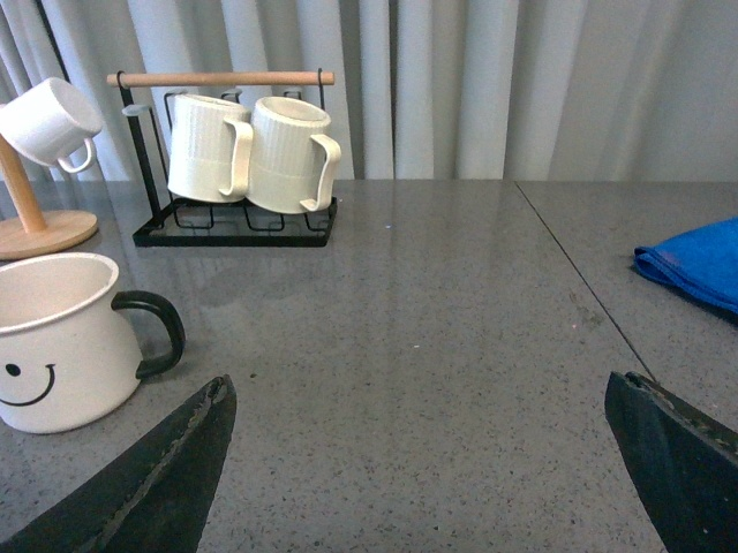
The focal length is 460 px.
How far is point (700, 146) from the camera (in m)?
0.727
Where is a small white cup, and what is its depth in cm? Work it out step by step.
Position in the image: (211, 131)
Edge pixels: (207, 200), (214, 98)
Size in pixels = √((214 − 207)² + (200 − 98)²) = 102 px
Real size ≈ 10.3 cm
Depth = focal length × real size ÷ size in pixels = 460 × 10.3 ÷ 102 = 46.5 cm
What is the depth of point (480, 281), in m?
0.455
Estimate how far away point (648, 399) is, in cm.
8.6
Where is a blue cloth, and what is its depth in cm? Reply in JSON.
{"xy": [695, 262], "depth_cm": 43.4}
